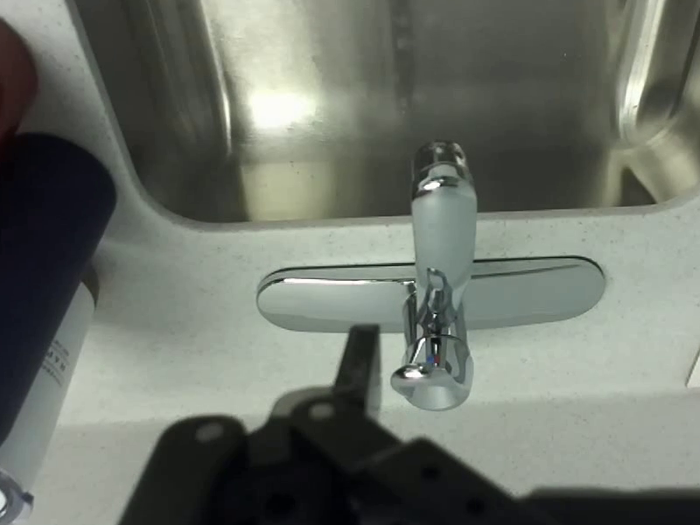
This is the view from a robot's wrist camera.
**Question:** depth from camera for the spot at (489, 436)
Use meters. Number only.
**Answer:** 0.536

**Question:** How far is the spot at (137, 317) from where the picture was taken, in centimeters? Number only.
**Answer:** 49.9

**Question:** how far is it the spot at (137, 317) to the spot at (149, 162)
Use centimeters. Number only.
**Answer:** 12.1

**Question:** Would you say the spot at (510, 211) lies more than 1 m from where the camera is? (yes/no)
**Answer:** No

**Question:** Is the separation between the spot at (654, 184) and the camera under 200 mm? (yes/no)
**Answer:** No

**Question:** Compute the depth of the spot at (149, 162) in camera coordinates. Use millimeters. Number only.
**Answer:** 448

